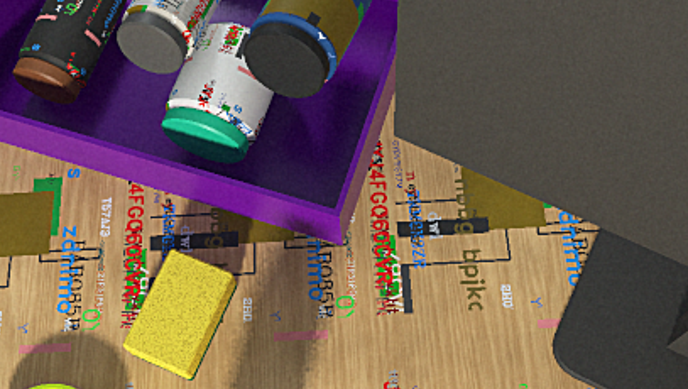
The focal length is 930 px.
the sponge at pixel (181, 313) camera depth - 774 mm
relative depth the point at (362, 36) wrt the point at (573, 340) - 119 mm
lens-to-point at (134, 274) distance - 824 mm
the point at (365, 83) camera depth - 881 mm
depth to the point at (386, 31) - 901 mm
straight-line distance the point at (134, 274) to the sponge at pixel (181, 313) - 77 mm
the point at (256, 109) distance from lens - 809 mm
